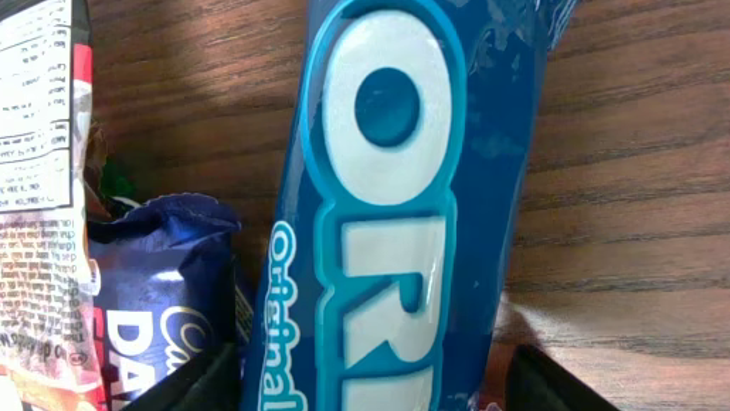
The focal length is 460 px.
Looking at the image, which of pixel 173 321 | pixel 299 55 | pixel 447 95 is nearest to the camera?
pixel 447 95

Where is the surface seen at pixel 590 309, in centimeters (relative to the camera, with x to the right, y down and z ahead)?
(5.3, 2.5, 10.8)

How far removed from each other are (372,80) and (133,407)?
0.06 m

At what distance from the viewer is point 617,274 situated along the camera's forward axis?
0.10 m

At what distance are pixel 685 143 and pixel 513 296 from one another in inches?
1.96

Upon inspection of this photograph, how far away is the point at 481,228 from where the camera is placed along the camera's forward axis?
0.236 feet

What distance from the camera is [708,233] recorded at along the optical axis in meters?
0.10

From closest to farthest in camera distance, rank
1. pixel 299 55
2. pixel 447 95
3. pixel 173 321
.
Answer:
pixel 447 95, pixel 173 321, pixel 299 55

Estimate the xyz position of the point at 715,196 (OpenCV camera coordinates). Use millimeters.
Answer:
(74, -2, 96)

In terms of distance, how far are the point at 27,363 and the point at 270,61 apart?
0.09 meters

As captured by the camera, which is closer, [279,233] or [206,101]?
[279,233]

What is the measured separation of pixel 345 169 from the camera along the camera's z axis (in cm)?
6.6

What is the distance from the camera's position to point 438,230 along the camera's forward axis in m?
0.07

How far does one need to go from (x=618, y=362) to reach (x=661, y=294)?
2.0cm

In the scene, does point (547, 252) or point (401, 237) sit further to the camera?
point (547, 252)

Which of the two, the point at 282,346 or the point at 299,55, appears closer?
the point at 282,346

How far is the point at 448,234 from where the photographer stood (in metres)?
0.07

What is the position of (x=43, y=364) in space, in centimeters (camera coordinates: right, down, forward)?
(-6.6, 3.3, 9.4)

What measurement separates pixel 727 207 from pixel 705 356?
0.115ft

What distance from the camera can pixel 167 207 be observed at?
0.10 meters

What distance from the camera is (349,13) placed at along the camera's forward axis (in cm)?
6.5

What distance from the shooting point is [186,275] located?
9.0cm

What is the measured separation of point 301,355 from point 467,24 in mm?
54
